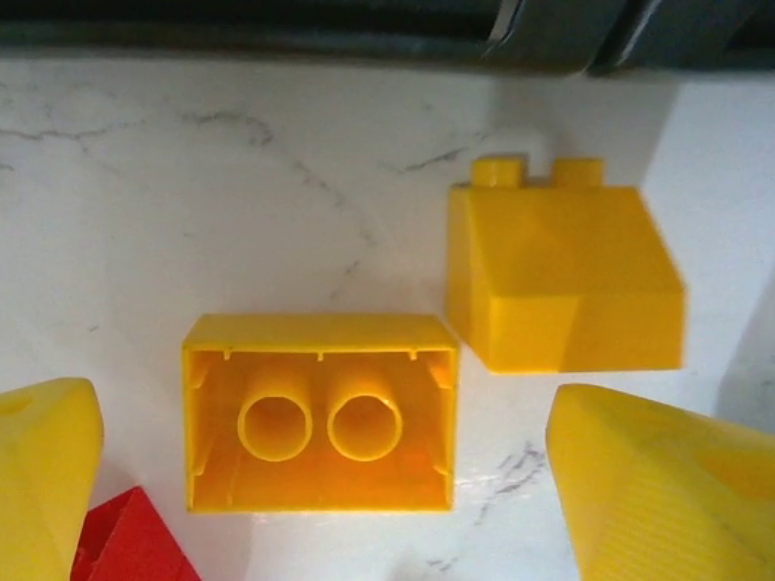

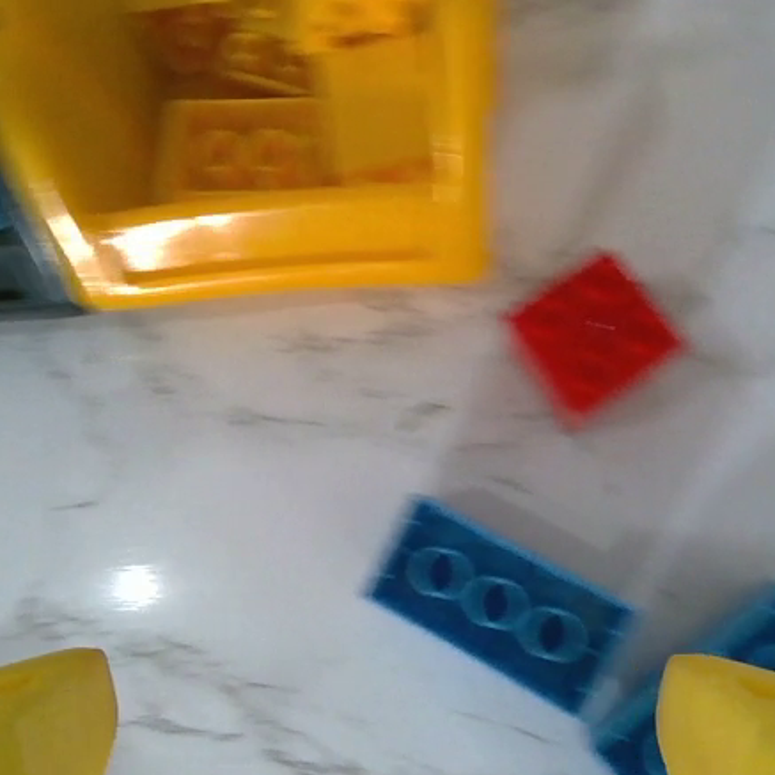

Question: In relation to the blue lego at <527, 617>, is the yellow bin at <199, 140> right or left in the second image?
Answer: left

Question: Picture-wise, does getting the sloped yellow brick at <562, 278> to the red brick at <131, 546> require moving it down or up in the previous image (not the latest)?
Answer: down

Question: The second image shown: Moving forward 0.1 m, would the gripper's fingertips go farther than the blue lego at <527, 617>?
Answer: yep

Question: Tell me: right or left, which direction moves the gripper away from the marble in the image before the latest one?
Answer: right

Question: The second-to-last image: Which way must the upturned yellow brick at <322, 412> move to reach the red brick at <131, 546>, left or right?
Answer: left

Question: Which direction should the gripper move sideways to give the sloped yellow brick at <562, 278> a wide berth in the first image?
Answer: left

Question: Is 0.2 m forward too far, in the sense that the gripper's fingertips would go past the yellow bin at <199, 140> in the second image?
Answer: yep

